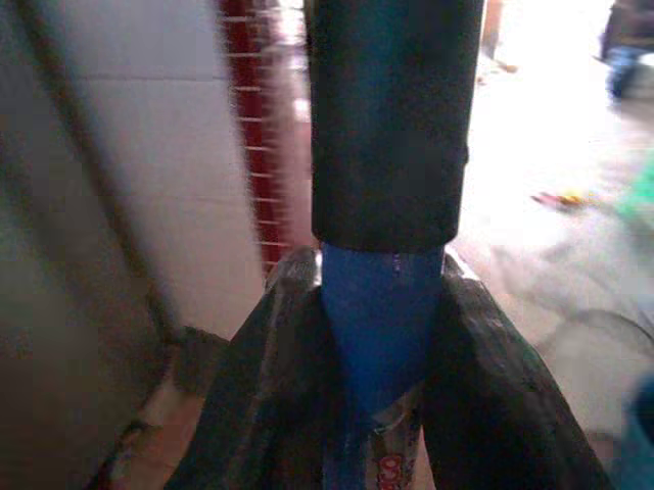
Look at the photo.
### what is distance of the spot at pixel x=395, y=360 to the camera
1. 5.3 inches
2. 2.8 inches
2. 2.8 inches

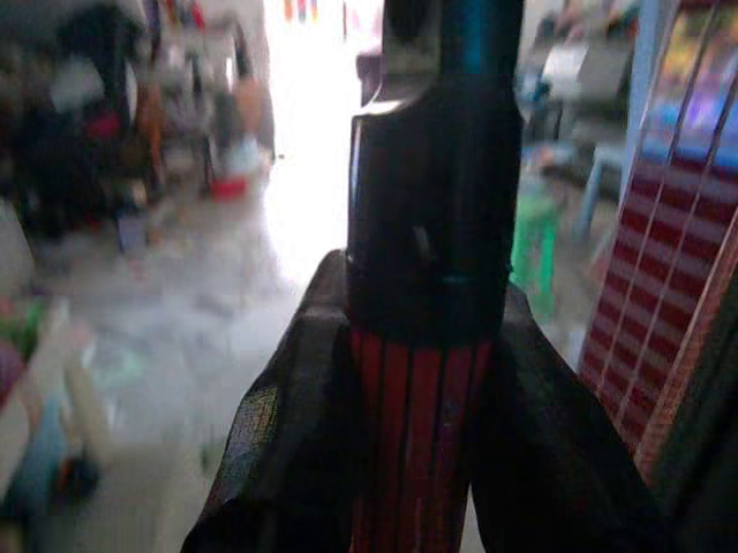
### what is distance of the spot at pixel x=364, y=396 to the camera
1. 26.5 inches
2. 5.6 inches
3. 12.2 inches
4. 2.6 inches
4. 2.6 inches

